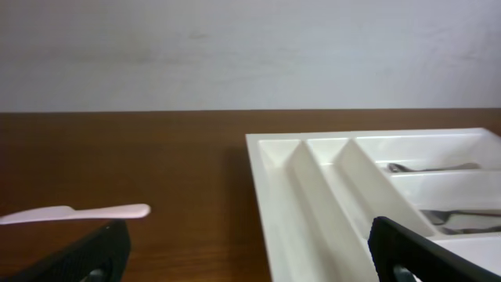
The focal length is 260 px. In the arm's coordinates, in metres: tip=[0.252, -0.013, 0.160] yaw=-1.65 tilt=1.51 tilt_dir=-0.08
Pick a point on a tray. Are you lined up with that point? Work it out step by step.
Tray: pixel (327, 187)
Where the gripper would land if lowered vertically: below the picture
Error right in the picture ≈ 0.102 m
Error up in the picture ≈ 0.185 m
Picture right, in the arm's axes = (cos(yaw), sin(yaw)) = (cos(-1.65), sin(-1.65)) = (-0.079, -0.997)
Picture up, in the arm's axes = (-sin(yaw), cos(yaw)) = (0.997, -0.079)
Move = error right * picture right + error up * picture up = 0.102 * (-0.079, -0.997) + 0.185 * (0.997, -0.079) = (0.176, -0.116) m
New position = tip + move = (0.252, -0.013) + (0.176, -0.116) = (0.428, -0.129) m
Length of the move = sqrt(0.176^2 + (-0.116)^2) = 0.211 m
Lined up (within 0.02 m)? 0.211 >= 0.02, so no
